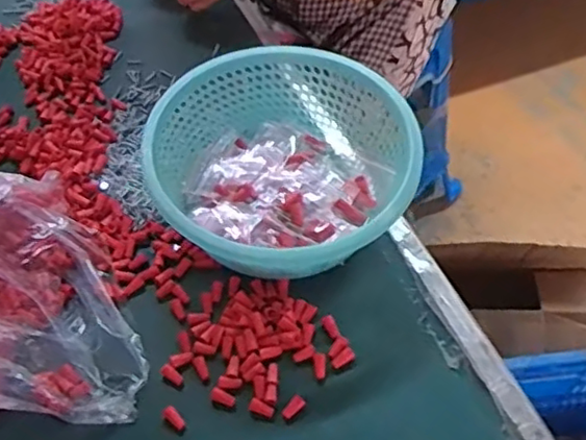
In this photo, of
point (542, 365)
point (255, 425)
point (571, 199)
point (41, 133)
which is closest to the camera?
point (255, 425)

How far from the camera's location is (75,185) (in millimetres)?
758

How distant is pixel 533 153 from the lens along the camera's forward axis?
179.9 cm

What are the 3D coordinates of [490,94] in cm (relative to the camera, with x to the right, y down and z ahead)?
(53.8, -34.3, 189.2)

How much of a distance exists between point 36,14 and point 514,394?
819 millimetres

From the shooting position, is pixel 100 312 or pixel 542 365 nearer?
pixel 100 312

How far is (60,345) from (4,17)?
624mm

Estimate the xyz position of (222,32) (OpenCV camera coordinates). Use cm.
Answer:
(-10.4, -27.3, 97.2)

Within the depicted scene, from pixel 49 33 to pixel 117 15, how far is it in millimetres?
104

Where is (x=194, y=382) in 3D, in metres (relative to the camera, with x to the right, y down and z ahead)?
(-0.096, 0.157, 0.634)

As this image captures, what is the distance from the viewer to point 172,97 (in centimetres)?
70.5

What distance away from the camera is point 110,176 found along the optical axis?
77.5cm

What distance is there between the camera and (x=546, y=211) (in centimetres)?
170.8

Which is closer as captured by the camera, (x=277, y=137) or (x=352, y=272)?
(x=352, y=272)

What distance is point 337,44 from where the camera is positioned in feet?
3.65

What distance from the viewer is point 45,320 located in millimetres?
658

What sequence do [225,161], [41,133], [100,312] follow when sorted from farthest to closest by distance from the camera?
[41,133] → [225,161] → [100,312]

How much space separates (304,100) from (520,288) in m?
0.73

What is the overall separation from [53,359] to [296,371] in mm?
242

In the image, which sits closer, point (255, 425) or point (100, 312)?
point (255, 425)

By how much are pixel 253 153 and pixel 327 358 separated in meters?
0.25

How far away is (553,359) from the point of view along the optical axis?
1099 mm

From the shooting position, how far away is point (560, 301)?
1.34 metres
